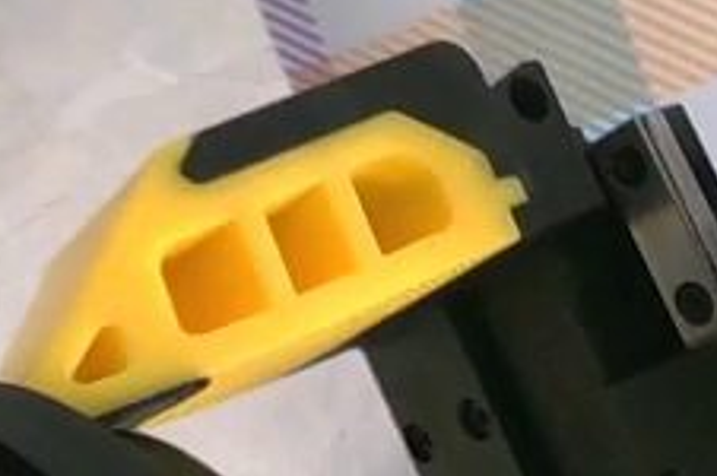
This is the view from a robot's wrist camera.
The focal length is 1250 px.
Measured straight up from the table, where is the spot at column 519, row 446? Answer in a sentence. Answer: Its height is 281 mm.
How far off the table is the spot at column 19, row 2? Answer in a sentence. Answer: Its height is 0 mm.
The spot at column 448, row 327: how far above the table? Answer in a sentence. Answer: Its height is 275 mm.
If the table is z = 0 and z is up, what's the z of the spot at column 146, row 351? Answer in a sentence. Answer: It's 275 mm up.
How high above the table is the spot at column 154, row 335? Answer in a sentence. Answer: It's 275 mm up.
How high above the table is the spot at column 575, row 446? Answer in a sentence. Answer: It's 289 mm up.
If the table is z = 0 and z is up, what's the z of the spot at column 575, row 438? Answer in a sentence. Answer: It's 290 mm up.
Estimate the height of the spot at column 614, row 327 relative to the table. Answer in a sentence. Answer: It's 300 mm up.
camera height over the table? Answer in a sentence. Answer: The camera is at 362 mm.
